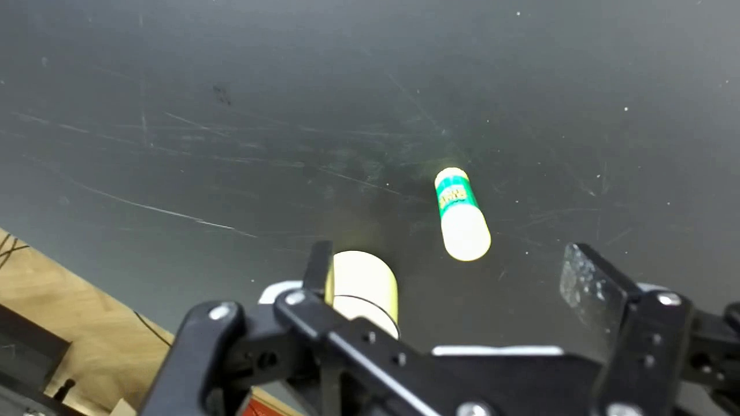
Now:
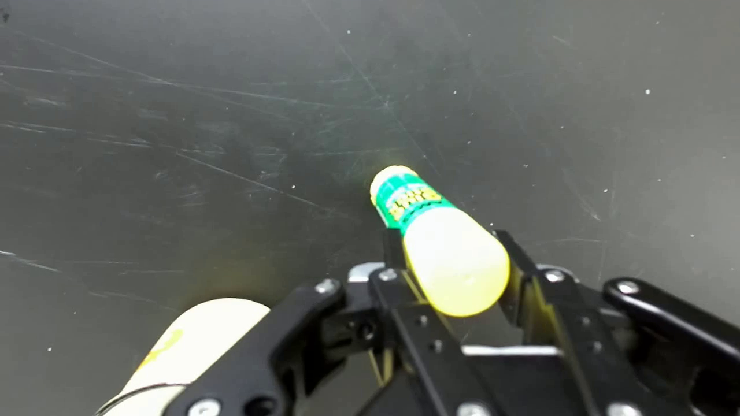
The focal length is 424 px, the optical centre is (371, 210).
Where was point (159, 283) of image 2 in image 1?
[311, 243]
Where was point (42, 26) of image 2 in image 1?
[246, 105]
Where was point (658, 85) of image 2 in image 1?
[633, 104]
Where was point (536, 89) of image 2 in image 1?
[543, 114]
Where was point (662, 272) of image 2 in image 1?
[646, 229]
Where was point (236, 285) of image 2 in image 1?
[356, 242]
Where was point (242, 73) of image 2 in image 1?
[355, 121]
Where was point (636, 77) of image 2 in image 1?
[616, 100]
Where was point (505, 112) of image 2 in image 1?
[522, 130]
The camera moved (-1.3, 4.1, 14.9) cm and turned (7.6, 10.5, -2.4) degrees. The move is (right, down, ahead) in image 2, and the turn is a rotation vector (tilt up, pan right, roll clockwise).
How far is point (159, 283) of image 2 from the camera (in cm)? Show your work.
In image 1: (311, 243)
Lens distortion: small
With the camera's turn undone = (311, 243) rotated by (-7.6, -10.5, 2.4) degrees = (224, 299)
Shift in x = 224 - 159 = 65 px
Pixels from centre = 224 - 371 = -147 px
Depth = (focal length × move right - pixels from centre × move ahead) / shift = (424 × (-1.3) - (-147) × 14.9) / 65 = (-551.2 - (-2190.3)) / 65 = 1639.1 / 65 = 25.2 cm
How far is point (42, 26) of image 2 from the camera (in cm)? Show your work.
In image 1: (246, 105)
Lens distortion: small
With the camera's turn undone = (246, 105) rotated by (-7.6, -10.5, 2.4) degrees = (164, 151)
Shift in y = 151 - 26 = 125 px
Pixels from centre = 151 - 210 = -59 px
Depth = (focal length × move down - pixels from centre × move ahead) / shift = (424 × 4.1 - (-59) × 14.9) / 125 = (1738.4 - (-879.1)) / 125 = 2617.5 / 125 = 20.9 cm
